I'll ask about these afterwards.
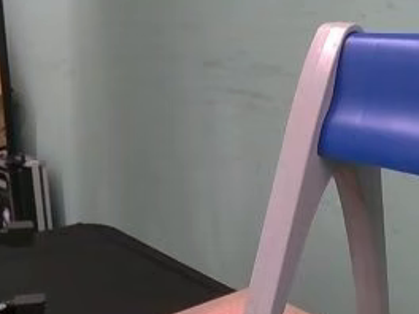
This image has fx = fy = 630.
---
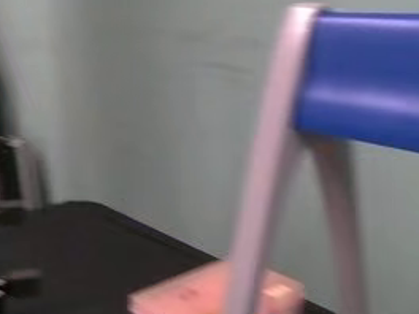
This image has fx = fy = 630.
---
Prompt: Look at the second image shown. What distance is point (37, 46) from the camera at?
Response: 1.604 m

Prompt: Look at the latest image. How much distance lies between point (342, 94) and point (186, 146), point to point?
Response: 0.833 m

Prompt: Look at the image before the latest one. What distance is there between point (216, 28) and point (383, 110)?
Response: 0.763 m

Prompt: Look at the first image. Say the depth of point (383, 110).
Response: 0.317 m

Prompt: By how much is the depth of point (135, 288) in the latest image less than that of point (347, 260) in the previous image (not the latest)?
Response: 0.267 m

